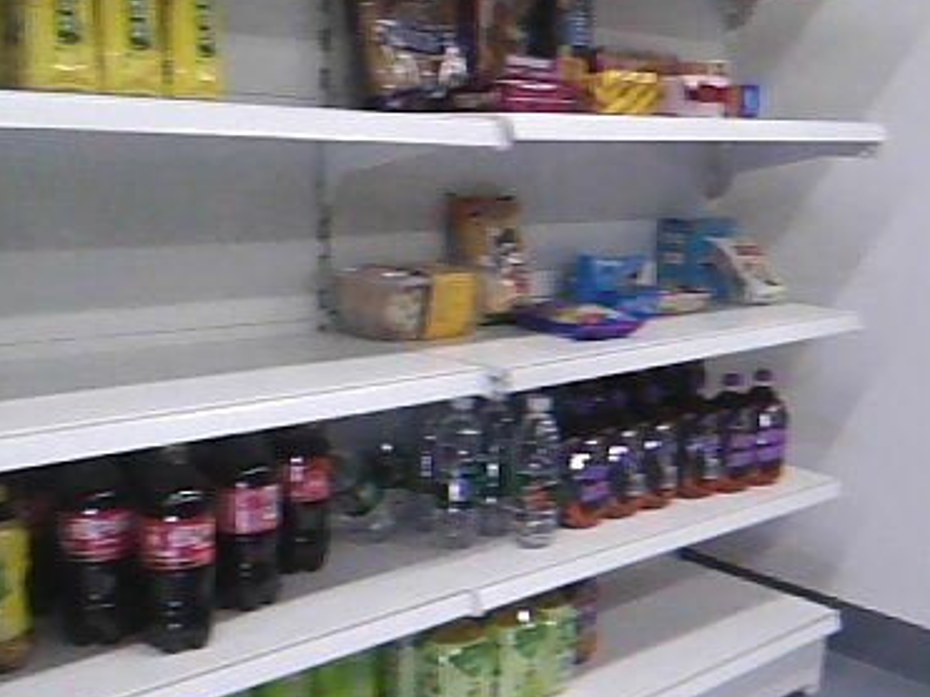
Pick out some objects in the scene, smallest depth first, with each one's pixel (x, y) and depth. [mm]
dark soda bottle: [96, 512], 1347 mm
dark soda bottle: [176, 530], 1353 mm
dark soda bottle: [241, 470], 1466 mm
dark soda bottle: [304, 470], 1559 mm
white shelf: [517, 362], 1617 mm
yellow package: [452, 302], 1712 mm
clear water bottle: [459, 437], 1770 mm
clear water bottle: [535, 457], 1777 mm
clear water bottle: [495, 417], 1806 mm

